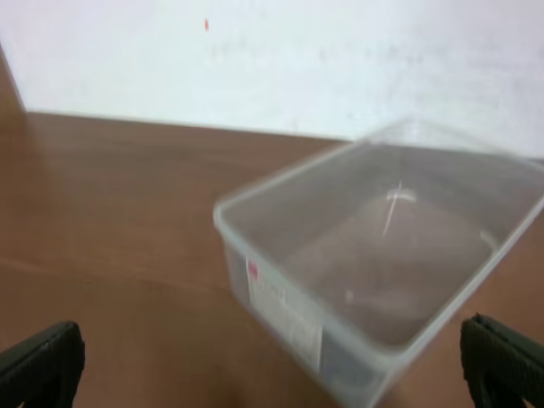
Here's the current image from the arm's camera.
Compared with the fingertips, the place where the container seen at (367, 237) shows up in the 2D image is higher.
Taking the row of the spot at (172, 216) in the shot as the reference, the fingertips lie below it.
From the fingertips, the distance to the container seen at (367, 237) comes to 14.0 inches.
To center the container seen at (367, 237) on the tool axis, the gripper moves 3.9 inches to the right and 6.1 inches down.
